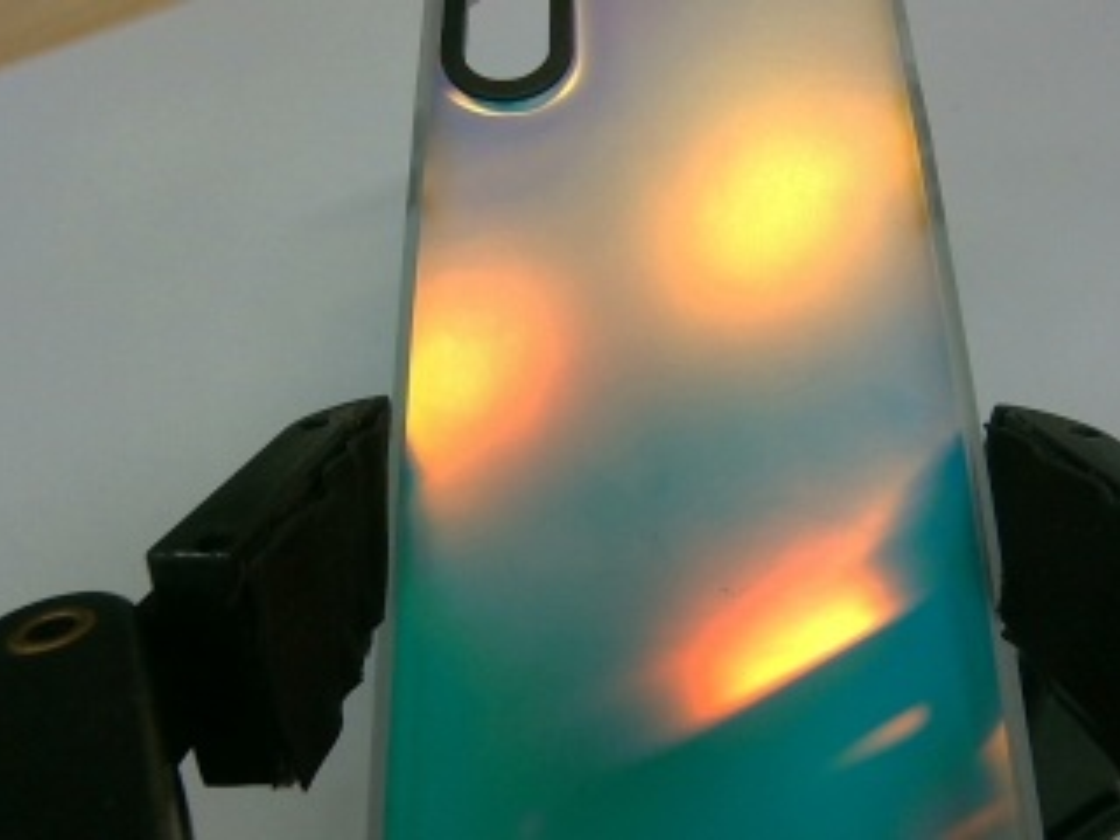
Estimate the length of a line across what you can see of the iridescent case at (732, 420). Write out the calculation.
Actual size: about 6.5 cm
Endpoints: (397, 420), (974, 420)
Size in the image = 974 - 397 = 577 px
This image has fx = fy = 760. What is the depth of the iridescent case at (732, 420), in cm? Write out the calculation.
Distance = focal length * actual size / size in the image = 760 * 6.5 / 577 = 8.6 cm
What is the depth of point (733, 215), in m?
0.093
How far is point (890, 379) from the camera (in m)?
0.087
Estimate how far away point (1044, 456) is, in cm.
7.6
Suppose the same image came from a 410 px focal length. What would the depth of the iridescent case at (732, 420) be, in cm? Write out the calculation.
Distance = focal length * actual size / size in the image = 410 * 6.5 / 577 = 4.6 cm
